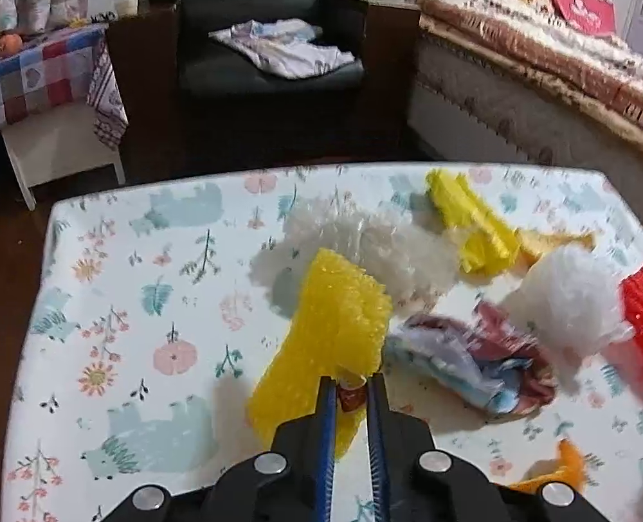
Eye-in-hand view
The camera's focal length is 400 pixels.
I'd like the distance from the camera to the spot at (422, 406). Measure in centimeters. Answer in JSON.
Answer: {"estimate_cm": 17.8}
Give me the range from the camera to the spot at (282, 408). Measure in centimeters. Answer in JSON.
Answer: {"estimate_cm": 14.5}
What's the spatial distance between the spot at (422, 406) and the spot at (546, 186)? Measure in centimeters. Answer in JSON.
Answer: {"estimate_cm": 26.4}
